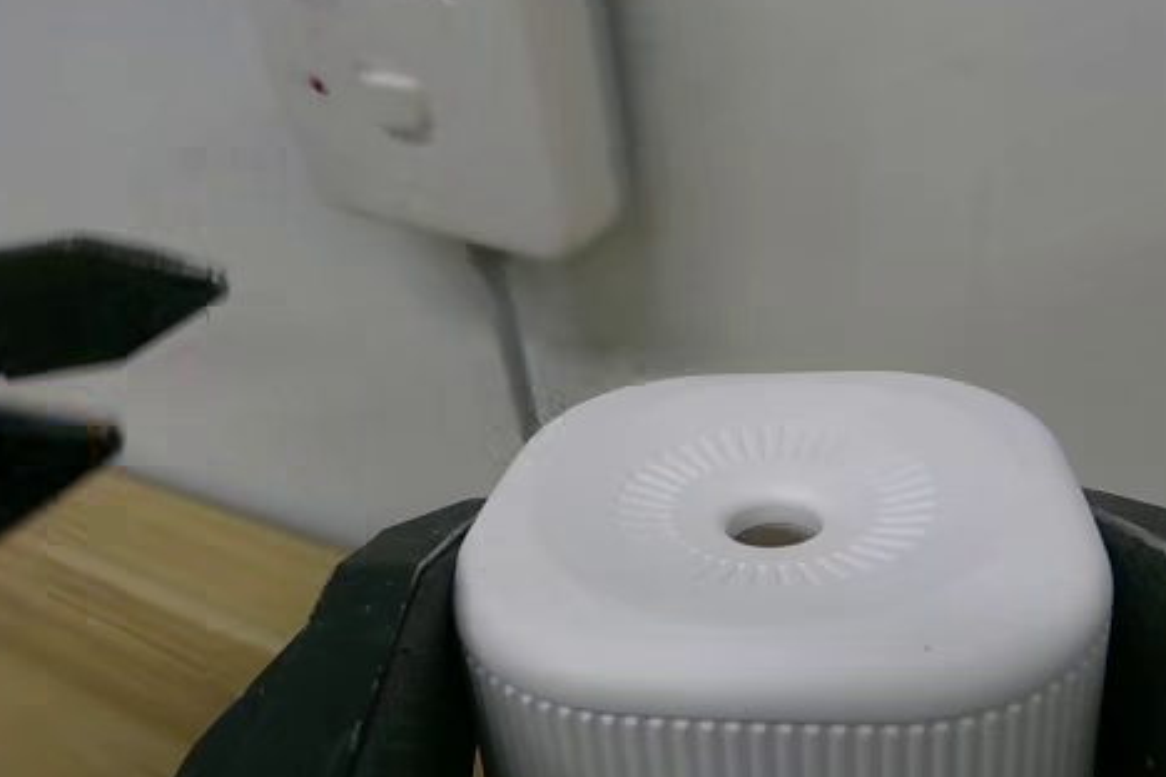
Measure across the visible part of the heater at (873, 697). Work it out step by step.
Real size ≈ 4.9 cm
Edges: (474, 697), (1099, 697)
Apparent size = 1099 - 474 = 625 px
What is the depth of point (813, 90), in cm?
20.4
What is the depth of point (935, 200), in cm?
20.4
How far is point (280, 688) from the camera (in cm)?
6.6
